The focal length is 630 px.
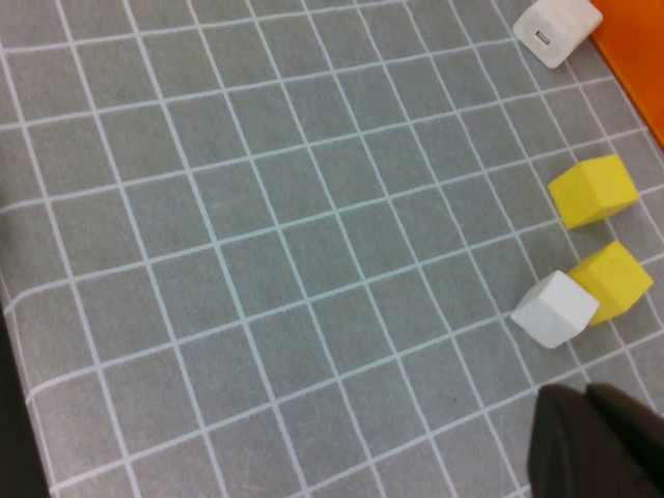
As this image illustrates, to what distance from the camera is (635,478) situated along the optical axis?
3.33 inches

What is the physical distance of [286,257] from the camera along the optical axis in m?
0.38

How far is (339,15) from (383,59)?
44mm

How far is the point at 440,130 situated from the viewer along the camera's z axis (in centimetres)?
44.2

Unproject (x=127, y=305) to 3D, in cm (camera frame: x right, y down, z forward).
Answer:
(-11.0, 2.3, 34.3)

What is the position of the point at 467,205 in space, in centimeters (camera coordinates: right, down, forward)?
(9.3, -3.9, 42.8)

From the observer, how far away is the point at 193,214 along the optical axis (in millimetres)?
370

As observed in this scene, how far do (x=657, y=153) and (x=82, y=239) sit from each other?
1.399 feet

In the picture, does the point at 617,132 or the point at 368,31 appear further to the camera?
the point at 617,132

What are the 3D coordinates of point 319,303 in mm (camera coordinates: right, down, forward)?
(-6, 24, 374)

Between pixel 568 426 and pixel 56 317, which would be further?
pixel 56 317

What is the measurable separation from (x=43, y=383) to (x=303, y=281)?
0.15 m

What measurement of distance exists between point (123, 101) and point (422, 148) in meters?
0.20

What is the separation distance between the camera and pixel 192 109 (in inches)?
15.45

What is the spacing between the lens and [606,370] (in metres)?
0.42

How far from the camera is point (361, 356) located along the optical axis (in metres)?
0.37

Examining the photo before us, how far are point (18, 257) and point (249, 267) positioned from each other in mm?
122

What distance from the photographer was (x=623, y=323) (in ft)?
1.42

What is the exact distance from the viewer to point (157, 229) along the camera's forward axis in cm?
36.1

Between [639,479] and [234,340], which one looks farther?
[234,340]

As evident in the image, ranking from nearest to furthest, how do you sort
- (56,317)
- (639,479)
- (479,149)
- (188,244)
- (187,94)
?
(639,479) → (56,317) → (188,244) → (187,94) → (479,149)

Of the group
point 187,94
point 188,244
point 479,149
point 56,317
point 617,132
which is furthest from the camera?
point 617,132

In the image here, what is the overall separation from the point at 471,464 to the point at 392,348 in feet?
0.26
